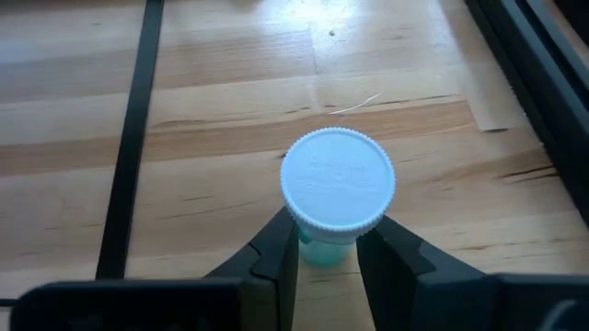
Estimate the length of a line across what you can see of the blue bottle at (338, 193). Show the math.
True span ≈ 2.5 cm
Opposite edges: (287, 209), (394, 176)
Apparent span = √((394 - 287)² + (209 - 176)²) = 112 px
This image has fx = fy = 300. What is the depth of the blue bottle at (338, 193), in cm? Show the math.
Depth = focal length · true span / apparent span = 300 · 2.5 / 112 = 6.7 cm
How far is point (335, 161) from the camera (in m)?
0.068
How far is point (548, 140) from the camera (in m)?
0.141
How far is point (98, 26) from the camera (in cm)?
18.9
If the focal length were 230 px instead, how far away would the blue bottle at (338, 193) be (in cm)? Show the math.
Depth = focal length · true span / apparent span = 230 · 2.5 / 112 = 5.1 cm
